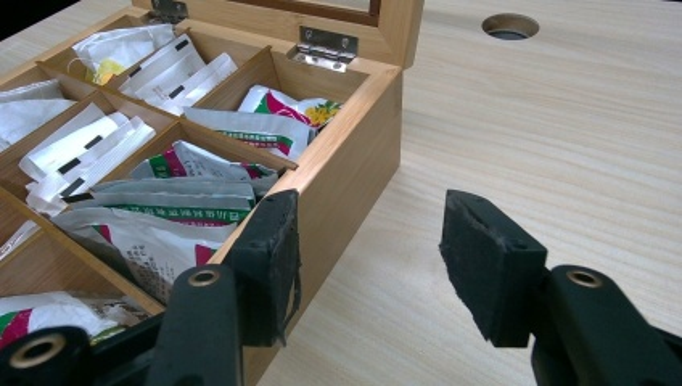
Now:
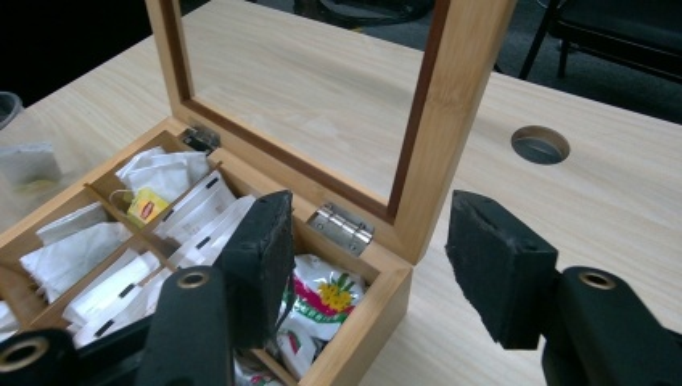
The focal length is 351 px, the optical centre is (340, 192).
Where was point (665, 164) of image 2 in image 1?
[628, 26]
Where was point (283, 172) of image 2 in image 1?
[258, 17]
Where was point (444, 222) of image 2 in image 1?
[426, 93]
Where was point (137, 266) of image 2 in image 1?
[105, 122]
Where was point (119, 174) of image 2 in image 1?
[77, 48]
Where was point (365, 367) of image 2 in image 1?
[364, 207]
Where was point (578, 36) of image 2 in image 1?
out of view
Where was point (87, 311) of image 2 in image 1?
[48, 164]
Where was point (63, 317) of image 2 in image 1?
[20, 169]
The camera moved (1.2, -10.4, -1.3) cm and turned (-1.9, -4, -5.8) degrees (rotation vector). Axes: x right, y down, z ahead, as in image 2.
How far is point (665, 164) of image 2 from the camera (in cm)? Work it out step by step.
Match in image 1: (628, 26)
Lens distortion: small
With the camera's turn undone = (628, 26) rotated by (1.9, 4, 5.8) degrees = (694, 34)
Disparity in y = 34 - 164 = -130 px
Pixels from centre = 34 - 192 = -158 px
Depth = (focal length × move down - pixels from centre × move ahead) / disparity = (351 × (-10.4) - (-158) × (-1.3)) / (-130) = (-3650.4 - 205.4) / (-130) = -3855.8 / (-130) = 29.7 cm
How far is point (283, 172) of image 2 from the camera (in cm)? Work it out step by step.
Match in image 1: (258, 17)
Lens distortion: small
With the camera's turn undone = (258, 17) rotated by (1.9, 4, 5.8) degrees = (301, -2)
Disparity in y = -2 - 172 = -174 px
Pixels from centre = -2 - 192 = -194 px
Depth = (focal length × move down - pixels from centre × move ahead) / disparity = (351 × (-10.4) - (-194) × (-1.3)) / (-174) = (-3650.4 - 252.2) / (-174) = -3902.6 / (-174) = 22.4 cm
